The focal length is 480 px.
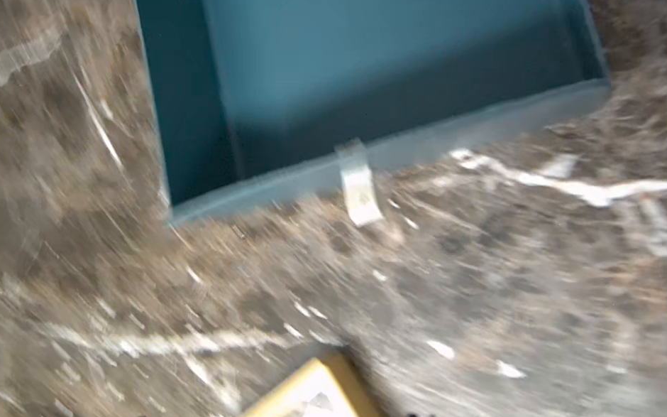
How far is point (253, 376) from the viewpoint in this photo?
28.4 cm

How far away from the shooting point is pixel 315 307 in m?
0.264

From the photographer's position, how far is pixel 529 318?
0.713ft

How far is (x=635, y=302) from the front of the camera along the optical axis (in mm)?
201

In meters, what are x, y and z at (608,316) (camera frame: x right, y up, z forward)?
(0.104, -0.038, 0.205)

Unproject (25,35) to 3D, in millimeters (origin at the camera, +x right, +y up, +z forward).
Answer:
(-277, 145, 386)

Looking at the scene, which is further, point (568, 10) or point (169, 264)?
point (169, 264)

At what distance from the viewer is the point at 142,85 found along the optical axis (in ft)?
1.050

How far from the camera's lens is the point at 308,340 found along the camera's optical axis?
0.266 metres

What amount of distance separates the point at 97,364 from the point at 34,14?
284 mm

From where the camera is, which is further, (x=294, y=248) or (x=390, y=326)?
(x=294, y=248)

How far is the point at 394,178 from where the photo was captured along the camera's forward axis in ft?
0.792

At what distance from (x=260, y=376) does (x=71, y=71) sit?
269mm

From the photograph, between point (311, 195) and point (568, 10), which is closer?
point (568, 10)

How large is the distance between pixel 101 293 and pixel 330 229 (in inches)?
7.91

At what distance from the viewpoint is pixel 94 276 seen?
34.9 cm

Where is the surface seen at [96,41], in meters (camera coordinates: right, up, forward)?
(-0.184, 0.120, 0.341)

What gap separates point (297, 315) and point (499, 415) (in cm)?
10.4

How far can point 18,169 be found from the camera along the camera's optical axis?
396 mm

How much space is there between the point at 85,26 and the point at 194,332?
23.8 centimetres

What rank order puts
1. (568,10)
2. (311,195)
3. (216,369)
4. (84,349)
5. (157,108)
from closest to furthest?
(568,10) → (157,108) → (311,195) → (216,369) → (84,349)

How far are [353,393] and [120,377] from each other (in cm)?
19.2

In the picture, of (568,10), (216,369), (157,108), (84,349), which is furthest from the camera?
(84,349)
